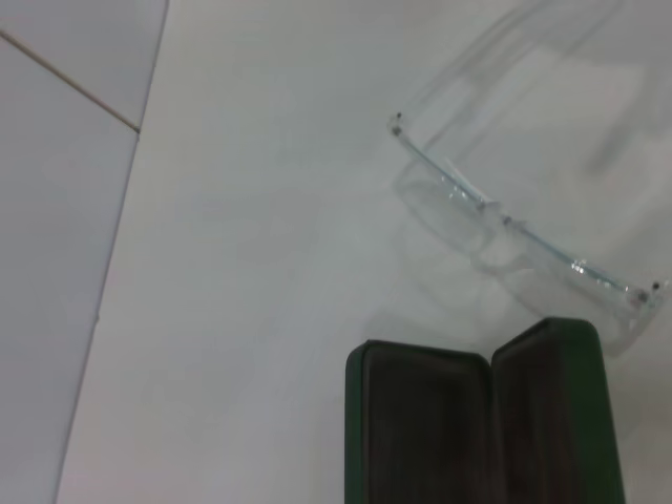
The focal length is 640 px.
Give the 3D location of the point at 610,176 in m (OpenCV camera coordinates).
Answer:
(0.125, -0.035, 0.286)

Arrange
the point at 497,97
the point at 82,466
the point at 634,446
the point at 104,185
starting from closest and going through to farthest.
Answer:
1. the point at 634,446
2. the point at 497,97
3. the point at 82,466
4. the point at 104,185

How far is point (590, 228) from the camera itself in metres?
0.282

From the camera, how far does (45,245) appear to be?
0.380 m

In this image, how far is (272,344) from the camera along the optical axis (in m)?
0.340

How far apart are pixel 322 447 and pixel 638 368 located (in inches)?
5.64

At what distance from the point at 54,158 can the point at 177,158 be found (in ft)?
0.247

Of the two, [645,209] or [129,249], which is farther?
[129,249]

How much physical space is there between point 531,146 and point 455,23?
0.314 ft

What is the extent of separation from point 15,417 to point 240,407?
0.128m

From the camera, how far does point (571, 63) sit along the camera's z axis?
0.316 meters

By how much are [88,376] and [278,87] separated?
215 millimetres

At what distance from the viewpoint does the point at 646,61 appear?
299mm

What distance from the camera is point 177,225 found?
0.405 meters

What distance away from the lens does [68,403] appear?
38.7 centimetres

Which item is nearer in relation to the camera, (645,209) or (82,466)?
(645,209)

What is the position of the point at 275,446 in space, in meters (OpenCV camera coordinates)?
(-0.027, 0.095, 0.318)

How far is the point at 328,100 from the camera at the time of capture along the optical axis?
0.384 metres

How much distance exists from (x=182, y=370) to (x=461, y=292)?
166 mm

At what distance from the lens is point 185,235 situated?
399mm

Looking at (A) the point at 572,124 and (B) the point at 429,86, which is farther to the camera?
(B) the point at 429,86

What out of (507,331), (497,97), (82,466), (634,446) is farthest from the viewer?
(82,466)

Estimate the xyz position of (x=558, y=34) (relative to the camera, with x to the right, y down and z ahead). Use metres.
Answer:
(0.115, -0.112, 0.326)
